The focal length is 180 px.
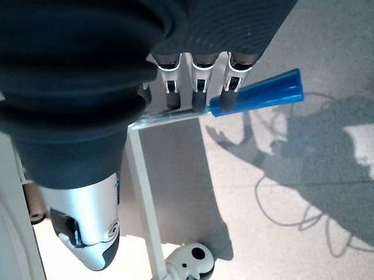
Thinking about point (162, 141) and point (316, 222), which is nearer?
point (316, 222)

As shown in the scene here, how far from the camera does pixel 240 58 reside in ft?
0.410

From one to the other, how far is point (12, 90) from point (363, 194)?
1.805 feet

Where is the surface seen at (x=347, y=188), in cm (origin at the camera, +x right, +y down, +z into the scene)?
(35.9, 8.3, 39.1)

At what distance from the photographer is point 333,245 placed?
1.357ft

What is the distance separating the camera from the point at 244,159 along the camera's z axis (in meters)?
0.480

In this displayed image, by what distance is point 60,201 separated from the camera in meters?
0.069

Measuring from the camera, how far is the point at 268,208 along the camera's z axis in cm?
47.0

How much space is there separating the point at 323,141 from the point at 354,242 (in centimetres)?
22.8

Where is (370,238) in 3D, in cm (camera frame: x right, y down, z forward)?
(40.4, 18.9, 37.9)

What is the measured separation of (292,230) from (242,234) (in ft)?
0.398

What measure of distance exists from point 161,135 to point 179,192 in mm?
193

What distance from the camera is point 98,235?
0.083m

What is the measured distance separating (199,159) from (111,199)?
45.8cm

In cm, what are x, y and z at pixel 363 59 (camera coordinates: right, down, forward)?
(36.2, -17.6, 35.3)

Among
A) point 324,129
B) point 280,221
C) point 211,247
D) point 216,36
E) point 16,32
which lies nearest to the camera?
point 16,32

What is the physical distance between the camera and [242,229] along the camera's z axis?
1.667ft

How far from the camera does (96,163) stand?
0.065 meters

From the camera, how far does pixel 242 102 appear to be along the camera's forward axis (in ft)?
0.624

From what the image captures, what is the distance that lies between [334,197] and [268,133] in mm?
195

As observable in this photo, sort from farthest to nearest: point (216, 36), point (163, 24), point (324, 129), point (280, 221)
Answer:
point (280, 221) > point (324, 129) > point (216, 36) > point (163, 24)

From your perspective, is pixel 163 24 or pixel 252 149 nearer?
pixel 163 24

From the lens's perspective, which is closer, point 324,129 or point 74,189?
point 74,189
